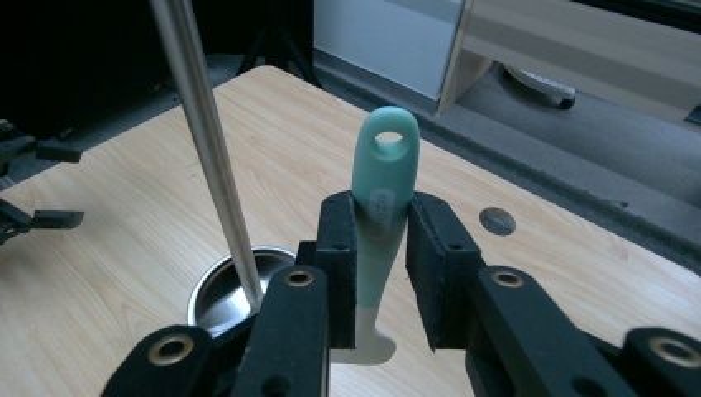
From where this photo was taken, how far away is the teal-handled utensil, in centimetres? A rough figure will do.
about 9 centimetres

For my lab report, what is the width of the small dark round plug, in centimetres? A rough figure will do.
about 5 centimetres

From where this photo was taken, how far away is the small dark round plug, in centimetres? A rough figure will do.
about 49 centimetres

